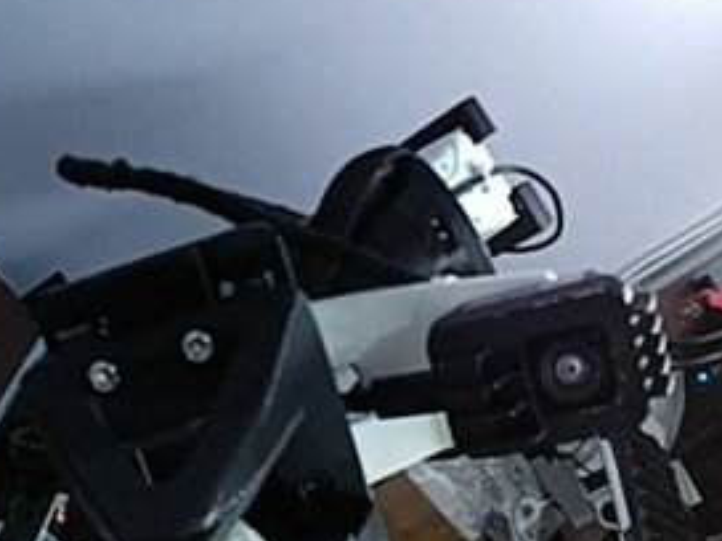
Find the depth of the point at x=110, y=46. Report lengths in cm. 74.1 cm, roughly.
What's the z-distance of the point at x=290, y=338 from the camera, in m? That's 0.178 m.
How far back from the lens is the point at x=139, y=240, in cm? Around 83.2 cm.
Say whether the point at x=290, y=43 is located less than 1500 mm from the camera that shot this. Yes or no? Yes
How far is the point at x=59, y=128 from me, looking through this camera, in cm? 77.5 cm, roughly.
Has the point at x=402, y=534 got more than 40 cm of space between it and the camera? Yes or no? Yes
